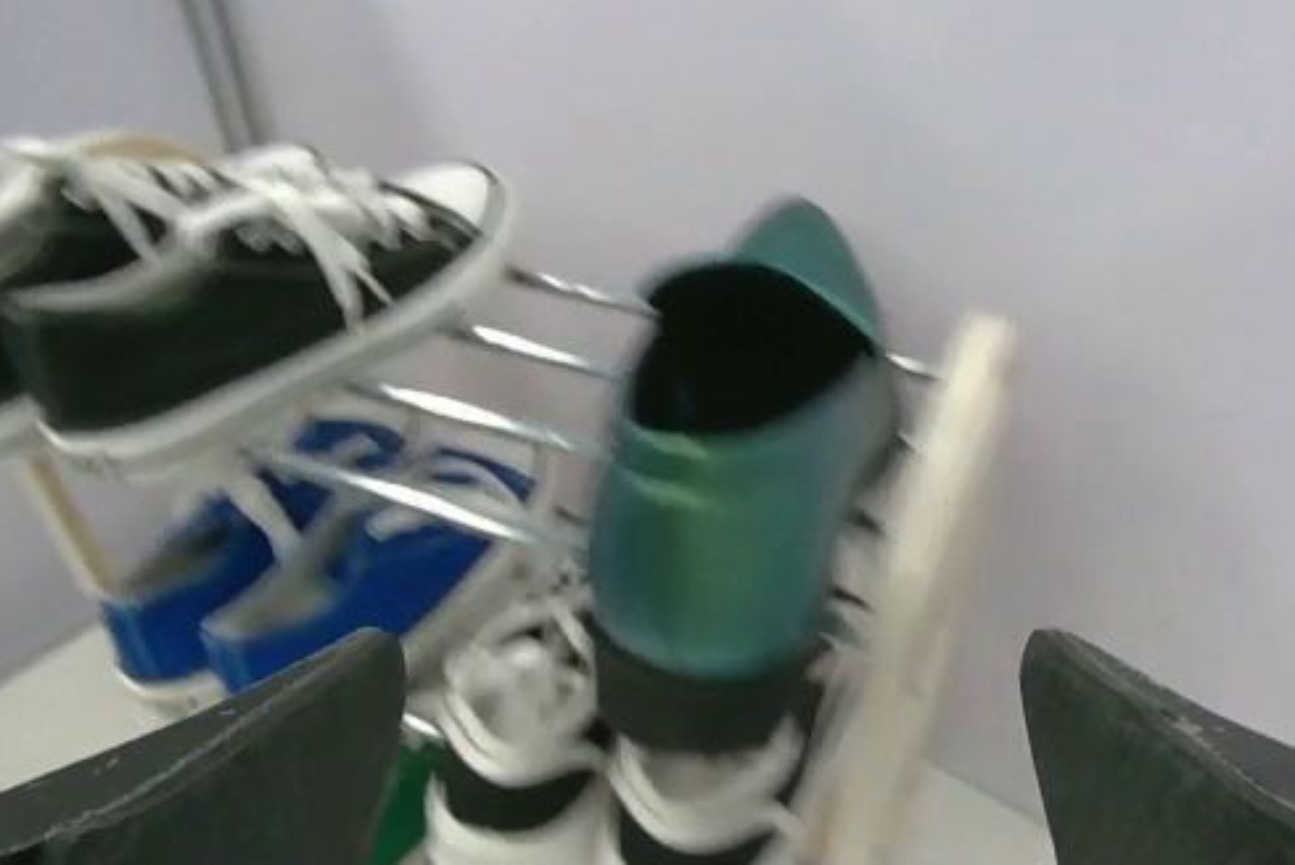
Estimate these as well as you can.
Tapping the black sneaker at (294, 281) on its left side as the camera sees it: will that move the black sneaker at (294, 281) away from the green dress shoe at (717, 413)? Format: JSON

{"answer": "no"}

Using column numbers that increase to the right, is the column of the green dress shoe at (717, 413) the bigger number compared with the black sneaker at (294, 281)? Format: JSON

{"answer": "yes"}

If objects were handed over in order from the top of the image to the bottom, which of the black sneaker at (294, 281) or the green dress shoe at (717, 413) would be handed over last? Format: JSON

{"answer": "the green dress shoe"}

